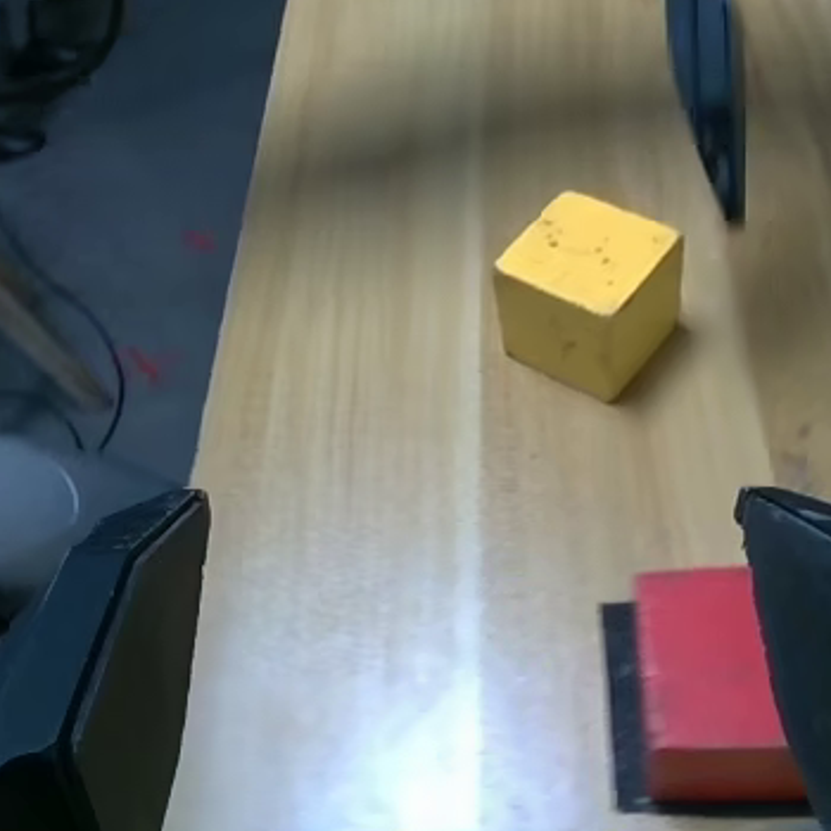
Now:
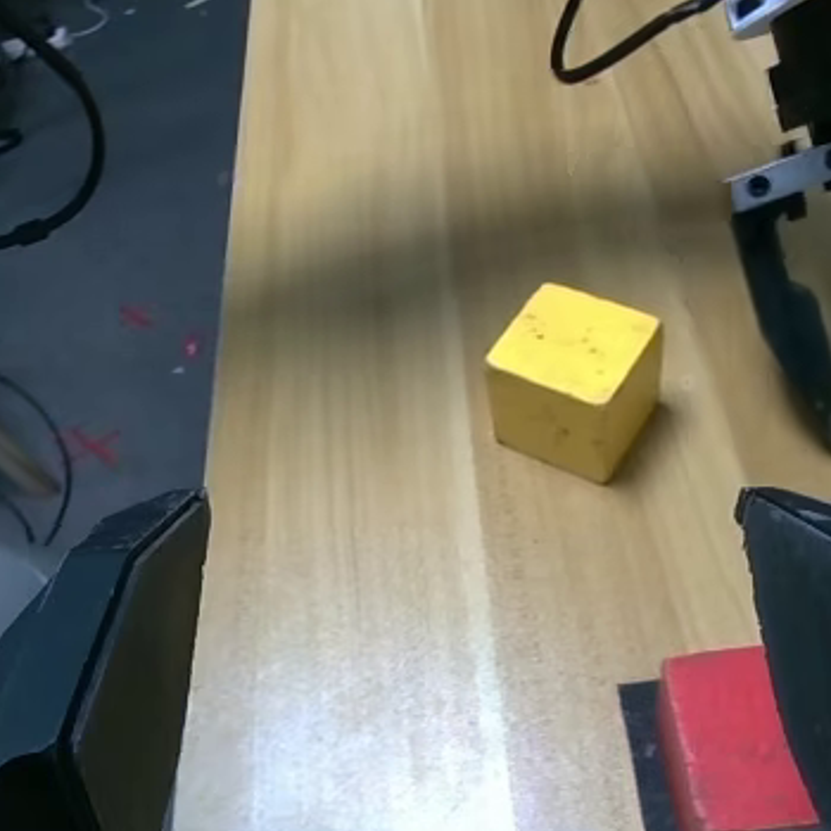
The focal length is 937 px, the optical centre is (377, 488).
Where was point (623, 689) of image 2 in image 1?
[605, 608]
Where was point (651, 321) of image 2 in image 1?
[671, 234]
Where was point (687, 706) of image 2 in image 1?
[655, 621]
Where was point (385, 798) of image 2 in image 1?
[355, 697]
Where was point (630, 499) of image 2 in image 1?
[635, 420]
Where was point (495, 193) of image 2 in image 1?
[534, 102]
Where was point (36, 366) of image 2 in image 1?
[96, 282]
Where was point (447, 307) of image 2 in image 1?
[471, 217]
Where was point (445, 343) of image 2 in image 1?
[465, 253]
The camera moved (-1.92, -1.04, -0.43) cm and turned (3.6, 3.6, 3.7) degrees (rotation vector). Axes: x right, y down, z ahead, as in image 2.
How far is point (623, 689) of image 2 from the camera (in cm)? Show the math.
In image 1: (605, 608)
Lens distortion: small
With the camera's turn undone = (605, 608) rotated by (-3.6, -3.6, -3.7) degrees = (554, 653)
Parallax in x = 554 − 623 = -69 px
Pixels from centre = 554 − 377 = 177 px
Depth = (focal length × move right − pixels from centre × move ahead) / parallax = (937 × (-1.92) − 177 × (-0.43)) / (-69) = (-1799.04 − (-76.11)) / (-69) = -1722.93 / (-69) = 25.0 cm
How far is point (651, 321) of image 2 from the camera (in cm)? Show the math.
In image 1: (671, 234)
Lens distortion: small
With the camera's turn undone = (671, 234) rotated by (-3.6, -3.6, -3.7) degrees = (589, 284)
Parallax in x = 589 − 651 = -62 px
Pixels from centre = 589 − 377 = 212 px
Depth = (focal length × move right − pixels from centre × move ahead) / parallax = (937 × (-1.92) − 212 × (-0.43)) / (-62) = (-1799.04 − (-91.16)) / (-62) = -1707.88 / (-62) = 27.5 cm
